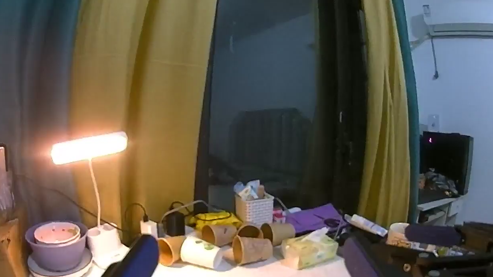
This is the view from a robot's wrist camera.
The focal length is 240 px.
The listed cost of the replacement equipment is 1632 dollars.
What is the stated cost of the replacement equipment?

The stated cost of the replacement equipment is 1632 dollars.

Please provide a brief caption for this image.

Cluttered tabletop beside a curtained window

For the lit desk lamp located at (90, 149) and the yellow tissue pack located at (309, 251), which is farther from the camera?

The yellow tissue pack.

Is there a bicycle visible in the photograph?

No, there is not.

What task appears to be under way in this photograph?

A gripper appears to be positioned to handle or tidy the items on a cluttered tabletop.

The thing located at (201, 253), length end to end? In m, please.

0.099m.

